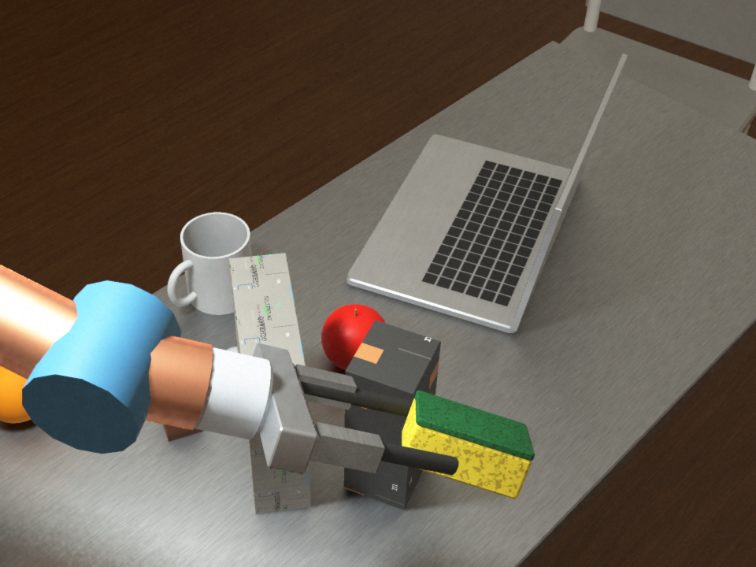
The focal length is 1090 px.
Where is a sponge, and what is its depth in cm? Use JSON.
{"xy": [472, 442], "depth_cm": 82.3}
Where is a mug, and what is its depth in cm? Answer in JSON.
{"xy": [209, 271], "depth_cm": 126.7}
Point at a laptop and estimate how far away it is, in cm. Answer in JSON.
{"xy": [472, 228], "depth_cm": 142.4}
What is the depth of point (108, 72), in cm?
302.9
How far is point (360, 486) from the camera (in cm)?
113.0
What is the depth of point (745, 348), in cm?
235.7
